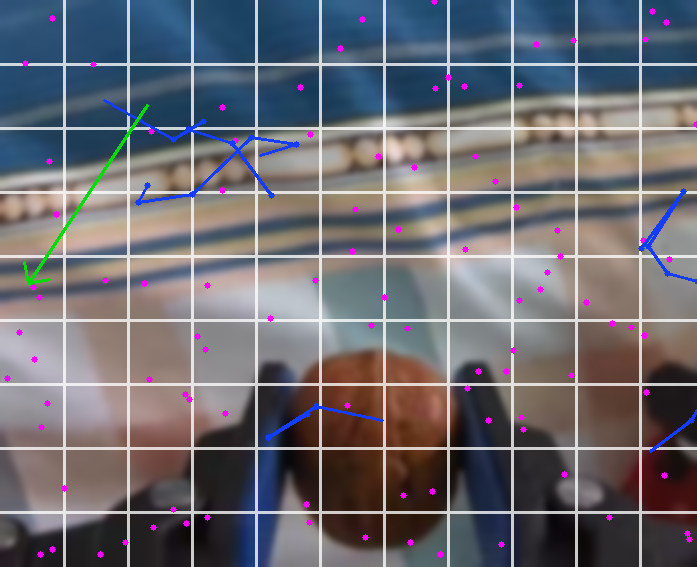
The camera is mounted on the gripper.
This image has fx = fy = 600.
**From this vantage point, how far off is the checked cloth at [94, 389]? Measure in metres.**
0.168

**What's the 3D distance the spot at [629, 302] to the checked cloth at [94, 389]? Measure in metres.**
0.166

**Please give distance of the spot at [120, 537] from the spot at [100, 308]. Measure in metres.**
0.113

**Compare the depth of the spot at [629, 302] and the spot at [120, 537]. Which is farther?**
spot at [629, 302]

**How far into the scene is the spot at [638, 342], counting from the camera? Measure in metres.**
0.175

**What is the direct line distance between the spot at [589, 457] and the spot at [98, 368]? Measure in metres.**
0.156

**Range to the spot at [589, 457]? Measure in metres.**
0.180

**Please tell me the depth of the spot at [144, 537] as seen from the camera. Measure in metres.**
0.065

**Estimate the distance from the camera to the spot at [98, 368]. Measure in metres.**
0.168

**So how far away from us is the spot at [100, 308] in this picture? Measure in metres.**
0.166

